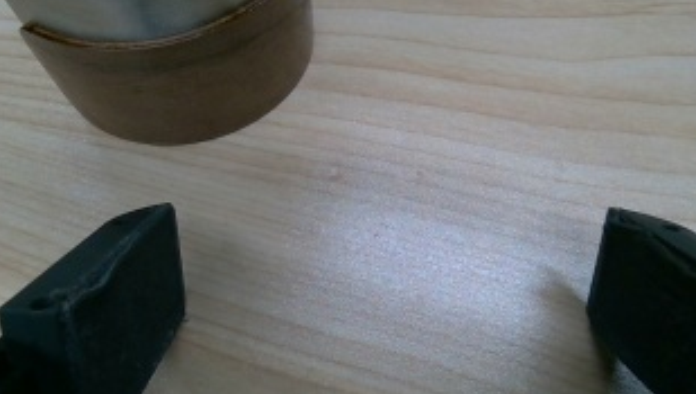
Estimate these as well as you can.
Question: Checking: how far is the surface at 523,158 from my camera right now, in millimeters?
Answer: 119 millimeters

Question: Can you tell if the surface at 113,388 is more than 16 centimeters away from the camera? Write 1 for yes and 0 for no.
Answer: 0

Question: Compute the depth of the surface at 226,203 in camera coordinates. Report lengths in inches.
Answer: 4 inches

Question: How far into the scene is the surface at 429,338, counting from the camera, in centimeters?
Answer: 10 centimeters

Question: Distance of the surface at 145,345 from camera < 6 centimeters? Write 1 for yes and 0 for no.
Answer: 0

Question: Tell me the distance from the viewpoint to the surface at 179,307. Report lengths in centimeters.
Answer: 9 centimeters

